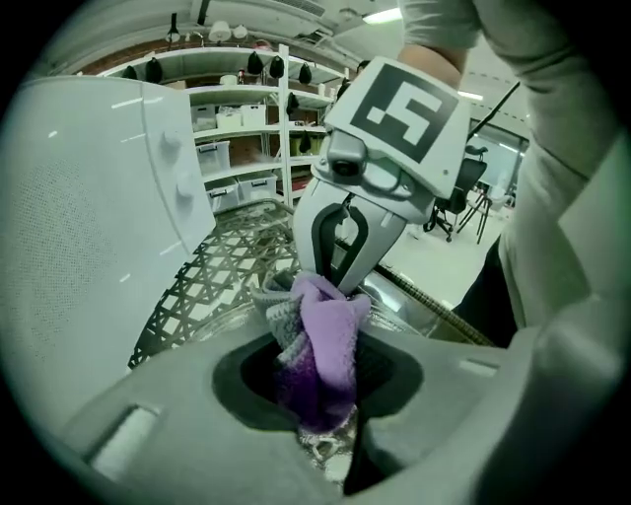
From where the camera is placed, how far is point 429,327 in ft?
0.44

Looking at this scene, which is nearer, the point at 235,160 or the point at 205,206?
the point at 205,206

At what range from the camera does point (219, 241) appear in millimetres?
270

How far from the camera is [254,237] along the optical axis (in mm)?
279

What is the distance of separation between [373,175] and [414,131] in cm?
4.1

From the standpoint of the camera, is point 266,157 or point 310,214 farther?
point 266,157

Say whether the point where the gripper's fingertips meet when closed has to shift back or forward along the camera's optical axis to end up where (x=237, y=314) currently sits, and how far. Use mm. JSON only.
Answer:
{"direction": "forward", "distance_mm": 44}

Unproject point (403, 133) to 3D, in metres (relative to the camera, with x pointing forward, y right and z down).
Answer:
(0.069, 0.054, -0.071)

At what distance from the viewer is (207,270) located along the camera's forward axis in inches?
8.15

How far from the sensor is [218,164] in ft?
3.91

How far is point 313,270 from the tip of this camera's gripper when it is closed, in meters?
0.05

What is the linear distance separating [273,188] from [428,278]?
1.83m

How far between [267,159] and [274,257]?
2.09m

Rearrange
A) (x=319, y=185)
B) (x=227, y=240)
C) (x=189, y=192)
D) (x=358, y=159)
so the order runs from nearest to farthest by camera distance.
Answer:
(x=358, y=159) → (x=319, y=185) → (x=189, y=192) → (x=227, y=240)

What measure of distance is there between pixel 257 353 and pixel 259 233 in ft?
0.85

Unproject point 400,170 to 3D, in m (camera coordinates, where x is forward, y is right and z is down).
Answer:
(0.093, 0.063, -0.058)

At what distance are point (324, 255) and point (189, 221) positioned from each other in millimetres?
212

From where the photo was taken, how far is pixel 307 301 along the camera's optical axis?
0.290ft

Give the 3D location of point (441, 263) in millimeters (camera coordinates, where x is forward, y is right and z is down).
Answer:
(1158, 1193, 138)

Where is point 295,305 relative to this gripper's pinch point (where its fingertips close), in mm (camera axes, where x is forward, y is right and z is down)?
(-25, -20, -20)

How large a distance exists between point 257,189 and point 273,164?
351mm

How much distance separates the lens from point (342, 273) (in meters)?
0.13

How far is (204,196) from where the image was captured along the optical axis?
0.721 ft

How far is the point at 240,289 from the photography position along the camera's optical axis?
0.18m

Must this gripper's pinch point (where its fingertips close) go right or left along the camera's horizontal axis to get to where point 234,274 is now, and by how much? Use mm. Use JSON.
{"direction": "left", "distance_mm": 128}

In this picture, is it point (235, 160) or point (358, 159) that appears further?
point (235, 160)

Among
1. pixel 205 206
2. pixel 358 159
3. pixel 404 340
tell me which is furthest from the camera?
pixel 205 206
